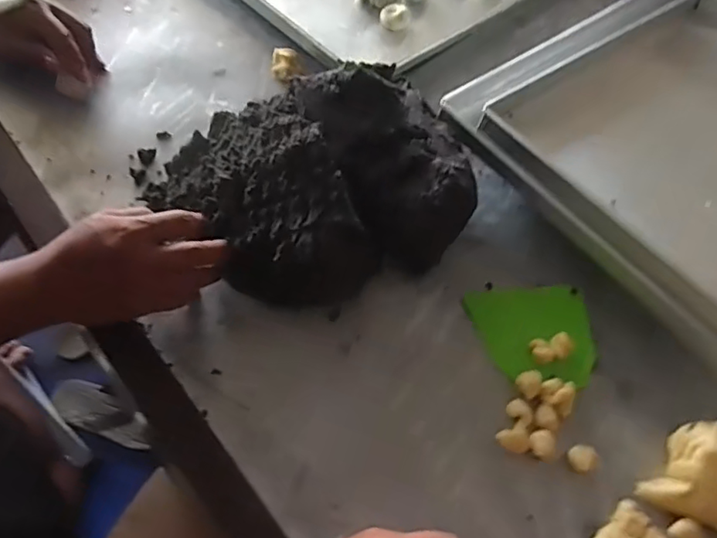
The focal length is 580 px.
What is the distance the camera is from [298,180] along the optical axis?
1.614ft

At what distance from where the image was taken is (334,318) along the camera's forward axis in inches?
21.24

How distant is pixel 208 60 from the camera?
69.0 cm

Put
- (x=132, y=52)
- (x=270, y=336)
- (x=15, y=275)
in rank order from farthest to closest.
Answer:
1. (x=132, y=52)
2. (x=270, y=336)
3. (x=15, y=275)

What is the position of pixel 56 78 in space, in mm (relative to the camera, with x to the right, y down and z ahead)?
(-328, -207, 614)

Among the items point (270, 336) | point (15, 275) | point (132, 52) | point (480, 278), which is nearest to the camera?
point (15, 275)

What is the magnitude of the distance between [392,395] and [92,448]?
777 mm

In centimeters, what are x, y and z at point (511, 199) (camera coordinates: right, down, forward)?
(16.9, -7.7, 64.8)

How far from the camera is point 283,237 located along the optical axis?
495mm

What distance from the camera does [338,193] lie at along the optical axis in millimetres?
488

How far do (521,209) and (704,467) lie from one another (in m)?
0.302

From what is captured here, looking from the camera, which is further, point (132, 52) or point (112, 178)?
point (132, 52)

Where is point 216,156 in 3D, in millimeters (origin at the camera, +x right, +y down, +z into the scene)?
(-139, -110, 561)

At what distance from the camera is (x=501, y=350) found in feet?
1.768

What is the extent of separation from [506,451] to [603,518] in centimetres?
9.0

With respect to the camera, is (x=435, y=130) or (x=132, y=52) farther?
(x=132, y=52)

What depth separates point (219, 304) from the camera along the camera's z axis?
525 millimetres

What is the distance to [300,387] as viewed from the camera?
20.06 inches

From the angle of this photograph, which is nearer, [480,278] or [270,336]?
[270,336]

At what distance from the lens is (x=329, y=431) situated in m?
0.499

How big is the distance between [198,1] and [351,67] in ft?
1.074

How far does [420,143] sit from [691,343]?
319 mm

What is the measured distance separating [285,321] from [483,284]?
0.653ft
